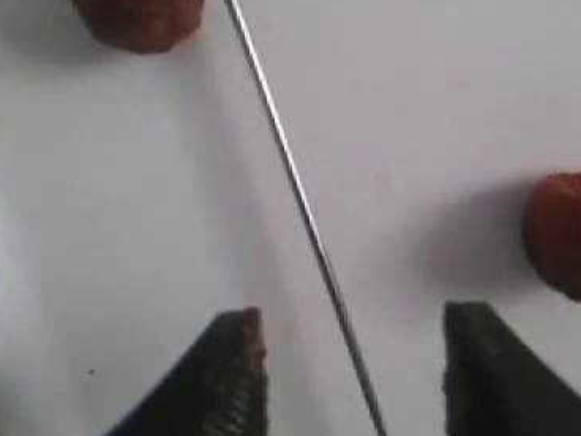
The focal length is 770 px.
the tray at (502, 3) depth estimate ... 16 cm.
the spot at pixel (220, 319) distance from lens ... 11 cm.
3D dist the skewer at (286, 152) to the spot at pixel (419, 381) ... 6 cm.
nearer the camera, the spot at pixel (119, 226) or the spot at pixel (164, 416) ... The spot at pixel (164, 416).
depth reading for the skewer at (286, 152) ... 16 cm.
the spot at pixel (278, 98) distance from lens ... 16 cm.
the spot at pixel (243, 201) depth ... 16 cm.
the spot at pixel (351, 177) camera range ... 16 cm.
